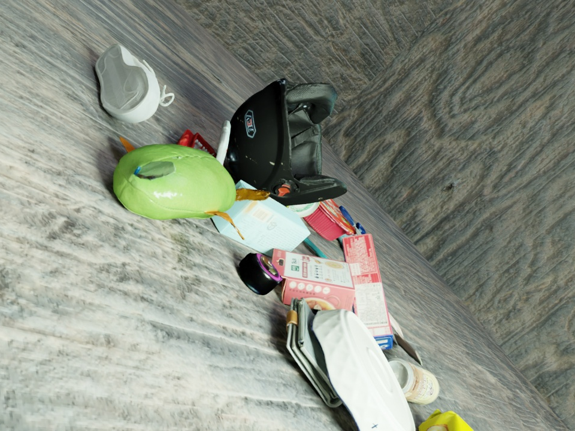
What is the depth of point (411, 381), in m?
0.87
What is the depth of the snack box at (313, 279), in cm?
84.8
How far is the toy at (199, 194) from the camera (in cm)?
71.0
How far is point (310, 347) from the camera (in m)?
0.69
